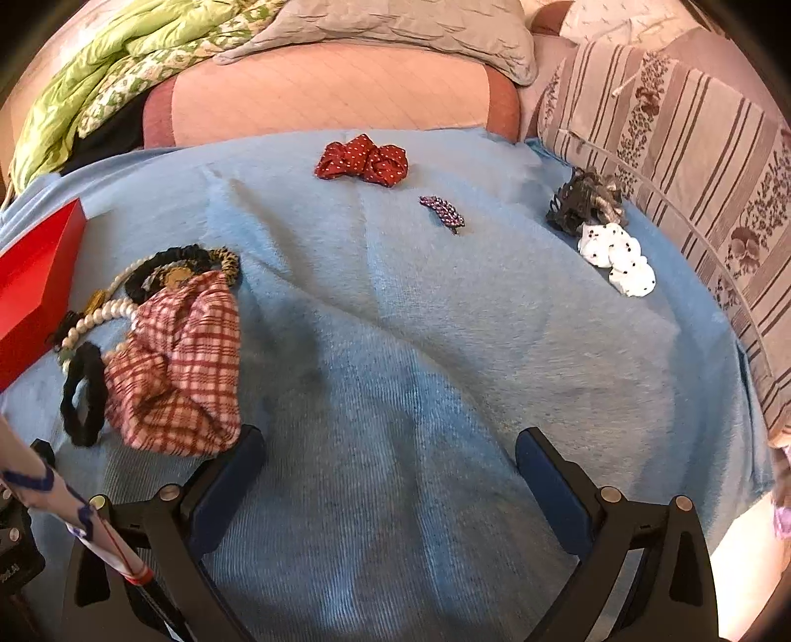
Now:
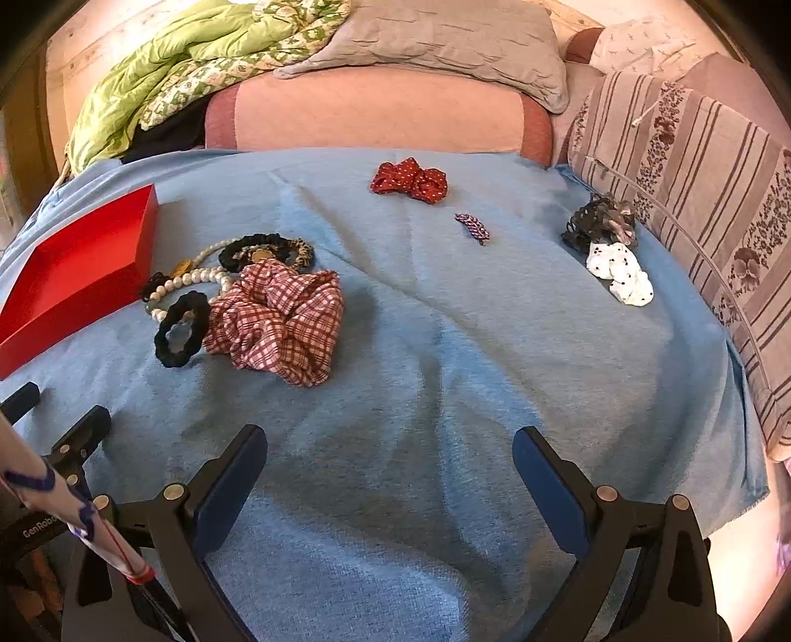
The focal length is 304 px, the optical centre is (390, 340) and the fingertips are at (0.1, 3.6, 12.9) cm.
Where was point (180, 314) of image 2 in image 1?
[80, 372]
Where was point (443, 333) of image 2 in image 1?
[416, 376]
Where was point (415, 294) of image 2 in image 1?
[373, 315]
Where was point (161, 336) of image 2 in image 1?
[67, 403]
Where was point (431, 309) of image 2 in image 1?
[398, 342]
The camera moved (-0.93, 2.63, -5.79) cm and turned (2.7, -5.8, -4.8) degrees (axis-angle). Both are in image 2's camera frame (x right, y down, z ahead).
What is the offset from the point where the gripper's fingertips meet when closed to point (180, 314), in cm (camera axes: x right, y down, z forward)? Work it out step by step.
Same point in image 1: (80, 372)
Lens distortion: too large to triangulate
Estimated depth ≈ 17.4 cm
Right of the camera ≈ -14.5 cm
Down from the camera ≈ -1.8 cm
From the fingertips = (right, down, depth) - fingertips = (-14.5, -1.8, 17.4) - (0.1, 3.6, 12.9) = (-14.6, -5.4, 4.5) cm
If I closed now, would that point be between the fingertips? no
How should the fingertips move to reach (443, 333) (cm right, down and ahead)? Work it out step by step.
Same point in image 1: (416, 376)
Lens distortion: small
Without the rotation = (416, 376) rotated by (-2.7, 5.8, 4.8) degrees = (444, 395)
Disparity in y = 395 - 333 = 62 px
Pixels from centre = 395 - 340 = 55 px
Depth = (focal length * move down - pixels from centre * move ahead) / disparity = (304 * 2.63 - 55 * (-5.79)) / 62 = (799.52 - (-318.45)) / 62 = 1117.97 / 62 = 18.0 cm
Right of the camera = (x - centre x) * depth / focal length = (443 - 390) * 18.0 / 304 = 3.1 cm
Down from the camera = (y - centre y) * depth / focal length = (333 - 340) * 18.0 / 304 = -0.4 cm
From the fingertips = (right, down, depth) - fingertips = (3.1, -0.4, 18.0) - (0.1, 3.6, 12.9) = (3.0, -4.0, 5.1) cm
If I closed now, would that point be between the fingertips? no
